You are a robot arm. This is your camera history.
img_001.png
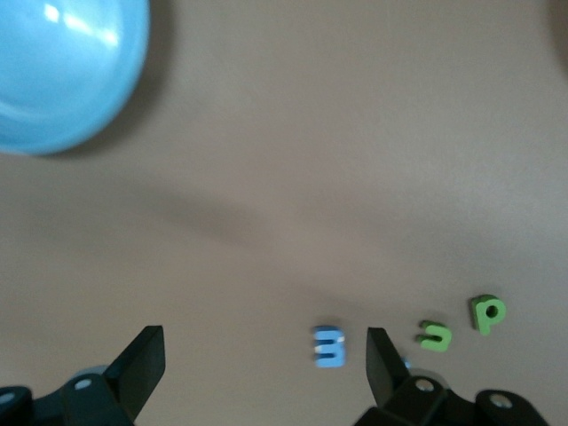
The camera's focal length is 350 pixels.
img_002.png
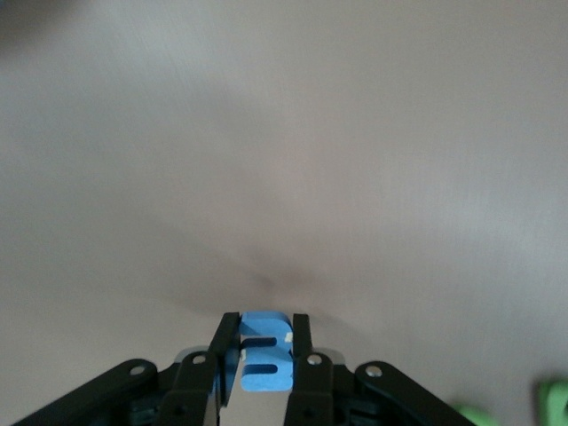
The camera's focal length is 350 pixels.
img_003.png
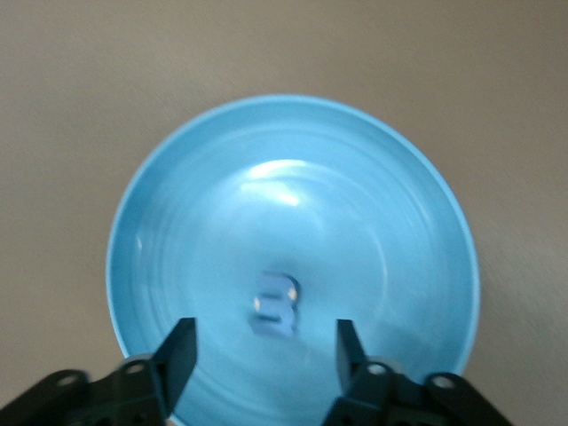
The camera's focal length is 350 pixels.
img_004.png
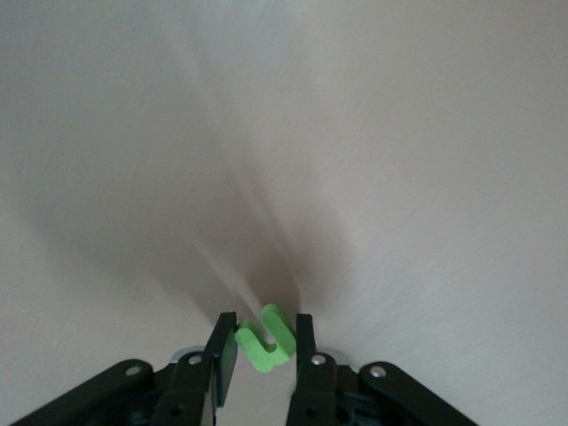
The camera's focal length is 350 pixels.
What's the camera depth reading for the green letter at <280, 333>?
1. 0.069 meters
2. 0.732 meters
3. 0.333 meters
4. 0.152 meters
4
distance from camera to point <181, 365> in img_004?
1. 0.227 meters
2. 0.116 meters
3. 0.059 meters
2
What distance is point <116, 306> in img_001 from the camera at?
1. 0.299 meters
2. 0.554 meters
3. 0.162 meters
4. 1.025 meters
1
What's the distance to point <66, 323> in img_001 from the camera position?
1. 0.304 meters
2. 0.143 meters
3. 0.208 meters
1
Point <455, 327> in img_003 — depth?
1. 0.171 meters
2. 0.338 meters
1
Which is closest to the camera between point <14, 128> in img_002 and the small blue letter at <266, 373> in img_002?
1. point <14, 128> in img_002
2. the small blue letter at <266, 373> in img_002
2
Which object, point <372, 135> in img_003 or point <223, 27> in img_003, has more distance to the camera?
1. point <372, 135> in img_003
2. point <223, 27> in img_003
2
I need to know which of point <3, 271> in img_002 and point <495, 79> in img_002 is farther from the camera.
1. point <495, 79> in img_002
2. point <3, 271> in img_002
2
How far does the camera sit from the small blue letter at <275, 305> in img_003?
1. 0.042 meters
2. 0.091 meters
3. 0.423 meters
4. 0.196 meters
4
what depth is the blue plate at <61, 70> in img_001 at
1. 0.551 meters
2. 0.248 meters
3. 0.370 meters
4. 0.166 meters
2
